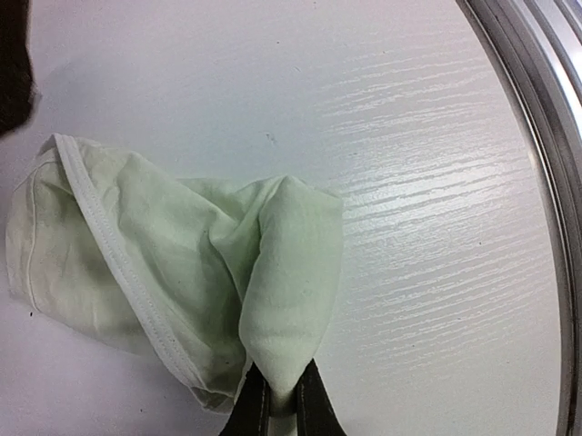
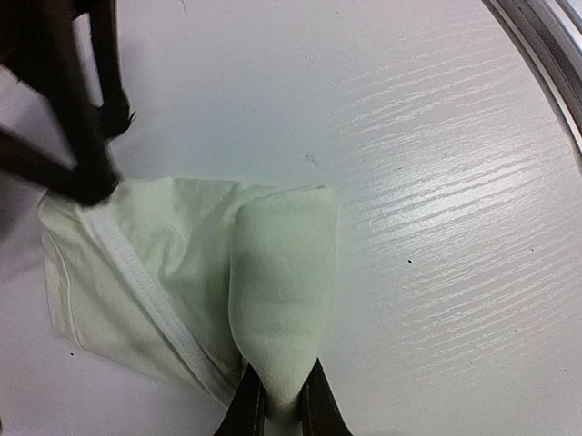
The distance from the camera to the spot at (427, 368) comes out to 0.092 metres.
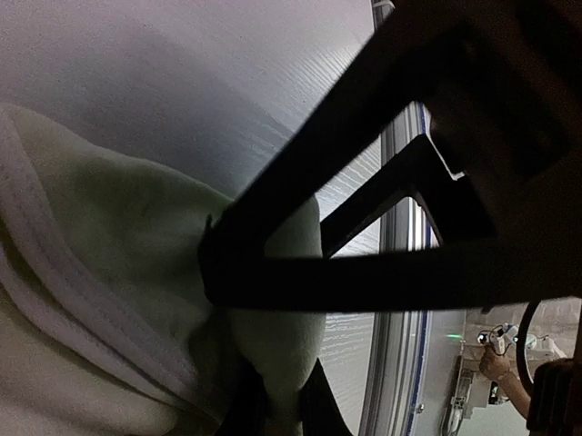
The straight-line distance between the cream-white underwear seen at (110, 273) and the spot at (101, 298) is 0.007 metres.
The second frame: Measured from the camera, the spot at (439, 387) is 0.089 metres away.
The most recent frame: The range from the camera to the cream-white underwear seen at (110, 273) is 0.066 metres.
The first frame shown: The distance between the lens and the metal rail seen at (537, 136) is 0.106 metres.
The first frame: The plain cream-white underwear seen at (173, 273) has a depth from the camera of 0.097 metres.
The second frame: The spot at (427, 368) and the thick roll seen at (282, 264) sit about 0.065 metres from each other.
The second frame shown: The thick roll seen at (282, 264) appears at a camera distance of 0.091 metres.
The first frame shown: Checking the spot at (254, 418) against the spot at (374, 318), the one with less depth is the spot at (254, 418).
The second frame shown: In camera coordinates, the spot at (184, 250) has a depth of 0.116 metres.
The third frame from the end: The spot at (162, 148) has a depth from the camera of 0.123 metres.
